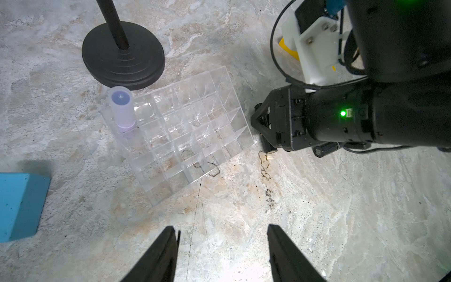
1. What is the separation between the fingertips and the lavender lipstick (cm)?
The lavender lipstick sits 11.6 centimetres from the gripper's fingertips.
